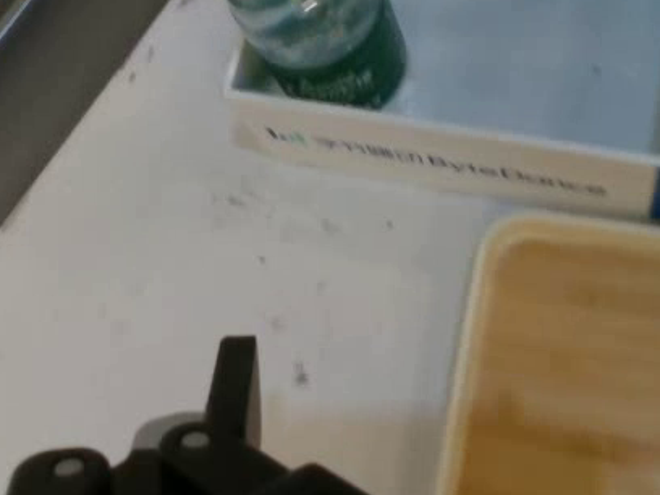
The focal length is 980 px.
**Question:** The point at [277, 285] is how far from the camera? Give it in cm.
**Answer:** Approximately 47.4 centimetres.

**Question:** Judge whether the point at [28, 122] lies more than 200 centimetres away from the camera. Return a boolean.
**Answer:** false

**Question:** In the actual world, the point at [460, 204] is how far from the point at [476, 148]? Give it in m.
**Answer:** That's roughly 0.069 metres.

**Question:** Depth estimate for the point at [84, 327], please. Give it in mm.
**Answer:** Estimated at 494 millimetres.

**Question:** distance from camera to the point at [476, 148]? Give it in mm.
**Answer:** I'd estimate 397 millimetres.

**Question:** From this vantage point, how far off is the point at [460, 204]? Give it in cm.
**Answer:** It's roughly 46.2 centimetres from the lens.

